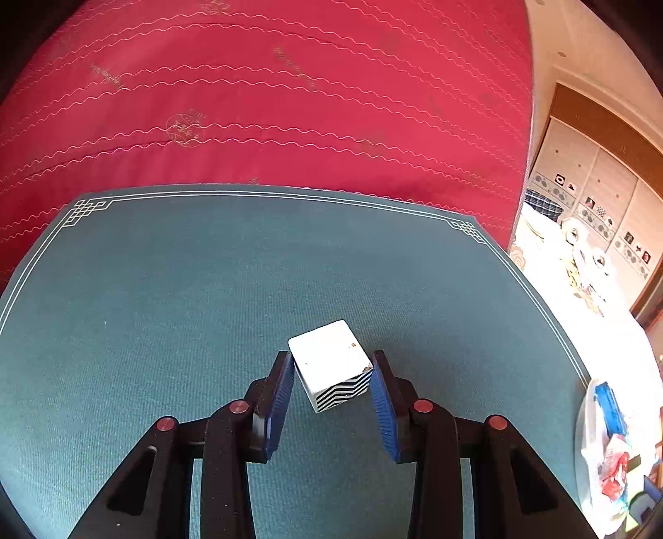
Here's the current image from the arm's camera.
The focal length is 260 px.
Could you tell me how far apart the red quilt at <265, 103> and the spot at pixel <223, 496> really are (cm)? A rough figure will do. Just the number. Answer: 43
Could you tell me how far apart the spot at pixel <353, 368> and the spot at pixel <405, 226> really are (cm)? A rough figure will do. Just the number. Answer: 29
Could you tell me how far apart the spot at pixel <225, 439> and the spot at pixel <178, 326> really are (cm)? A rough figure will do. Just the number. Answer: 13
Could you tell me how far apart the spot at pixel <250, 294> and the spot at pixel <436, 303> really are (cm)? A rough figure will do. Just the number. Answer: 18
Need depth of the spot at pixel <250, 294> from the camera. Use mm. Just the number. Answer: 201
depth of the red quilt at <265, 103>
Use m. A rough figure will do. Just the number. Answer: 0.31
